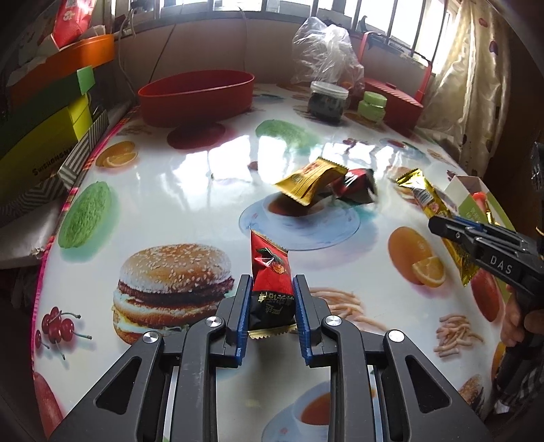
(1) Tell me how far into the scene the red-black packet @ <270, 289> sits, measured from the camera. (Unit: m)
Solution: About 0.103 m
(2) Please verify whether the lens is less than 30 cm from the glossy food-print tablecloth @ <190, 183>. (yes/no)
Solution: Yes
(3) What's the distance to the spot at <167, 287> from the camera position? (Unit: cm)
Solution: About 13.0 cm
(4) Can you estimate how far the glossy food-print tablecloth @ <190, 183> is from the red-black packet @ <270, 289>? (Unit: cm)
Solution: About 14.2 cm
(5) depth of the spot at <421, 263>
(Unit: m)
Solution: About 0.163 m
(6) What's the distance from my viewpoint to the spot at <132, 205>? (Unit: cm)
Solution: About 17.0 cm
